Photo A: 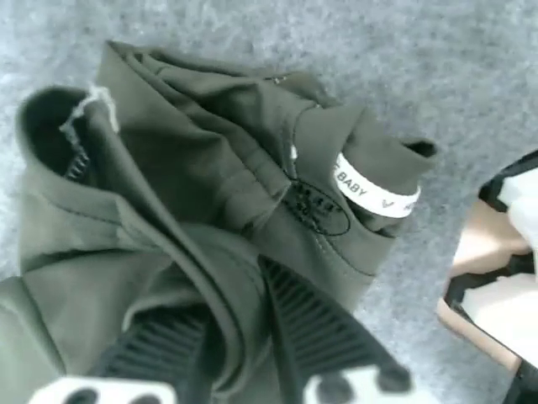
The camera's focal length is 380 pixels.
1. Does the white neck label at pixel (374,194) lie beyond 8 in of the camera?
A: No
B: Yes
A
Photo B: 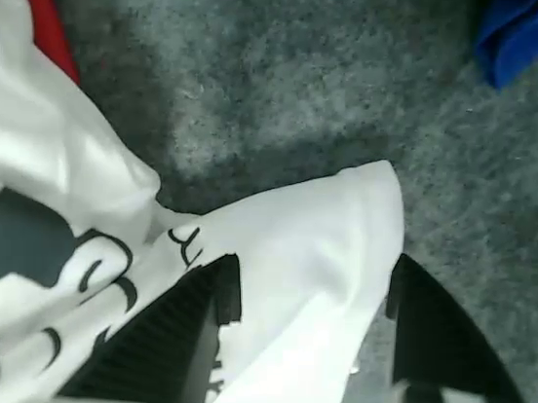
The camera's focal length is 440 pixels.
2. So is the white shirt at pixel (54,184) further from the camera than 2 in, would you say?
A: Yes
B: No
A
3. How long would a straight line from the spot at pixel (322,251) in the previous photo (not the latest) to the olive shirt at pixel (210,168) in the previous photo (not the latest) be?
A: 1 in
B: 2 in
B
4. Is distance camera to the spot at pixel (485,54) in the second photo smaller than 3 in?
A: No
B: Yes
A
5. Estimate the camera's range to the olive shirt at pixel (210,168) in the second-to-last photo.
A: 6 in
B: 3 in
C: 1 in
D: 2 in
A
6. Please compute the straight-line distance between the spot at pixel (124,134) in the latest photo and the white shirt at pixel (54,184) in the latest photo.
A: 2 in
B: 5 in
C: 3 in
A
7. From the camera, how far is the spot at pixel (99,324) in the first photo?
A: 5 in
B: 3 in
A
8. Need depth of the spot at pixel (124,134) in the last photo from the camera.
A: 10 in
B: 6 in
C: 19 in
B
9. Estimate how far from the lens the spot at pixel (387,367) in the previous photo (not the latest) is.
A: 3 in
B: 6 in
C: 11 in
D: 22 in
A
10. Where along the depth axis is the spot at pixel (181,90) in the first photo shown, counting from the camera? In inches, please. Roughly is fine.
6 in
